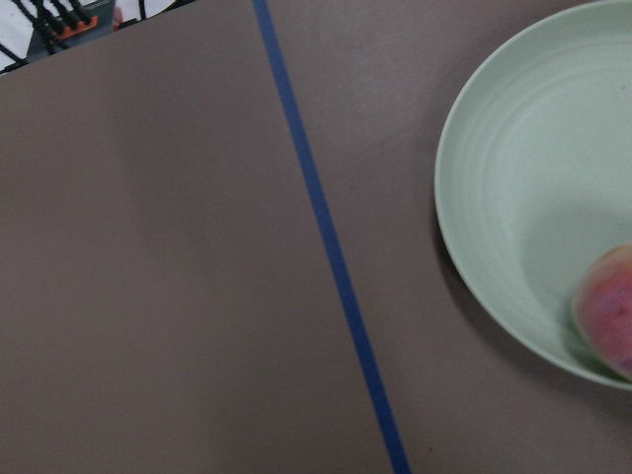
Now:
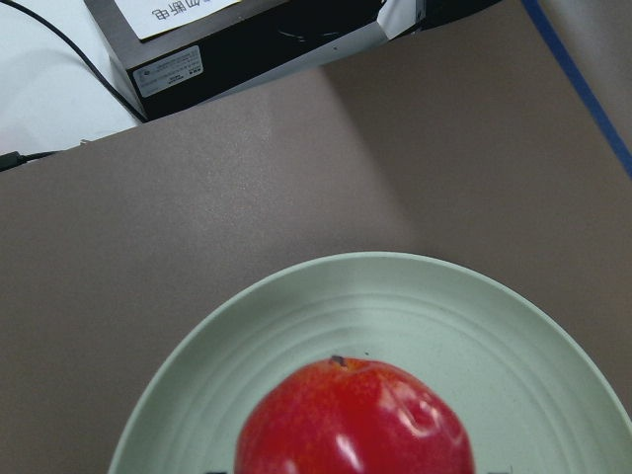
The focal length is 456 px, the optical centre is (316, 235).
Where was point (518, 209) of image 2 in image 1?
out of view
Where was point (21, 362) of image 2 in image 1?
[375, 58]
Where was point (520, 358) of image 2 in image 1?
out of view
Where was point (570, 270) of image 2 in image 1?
out of view
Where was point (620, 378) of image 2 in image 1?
out of view
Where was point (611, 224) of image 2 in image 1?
out of view
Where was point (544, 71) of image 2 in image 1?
out of view
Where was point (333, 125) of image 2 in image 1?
out of view
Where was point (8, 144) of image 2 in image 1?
out of view
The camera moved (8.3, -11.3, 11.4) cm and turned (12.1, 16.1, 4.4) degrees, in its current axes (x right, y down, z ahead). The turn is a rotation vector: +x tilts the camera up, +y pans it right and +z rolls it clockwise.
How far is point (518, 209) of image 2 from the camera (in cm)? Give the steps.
Match in image 1: out of view, so can't triangulate
Depth by eye ~ 26.4 cm
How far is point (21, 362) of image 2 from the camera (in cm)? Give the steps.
Match in image 1: (375, 58)
Lens distortion: small
Corrected for the turn = (375, 58) rotated by (-12.1, -16.1, -4.4) degrees = (236, 163)
Shift in x = 236 - 21 = 215 px
Pixels from centre = 236 - 316 = -80 px
Depth = (focal length * move right - pixels from centre * move ahead) / shift = (456 * 8.3 - (-80) * 11.4) / 215 = (3784.8 - (-912)) / 215 = 4696.8 / 215 = 21.8 cm
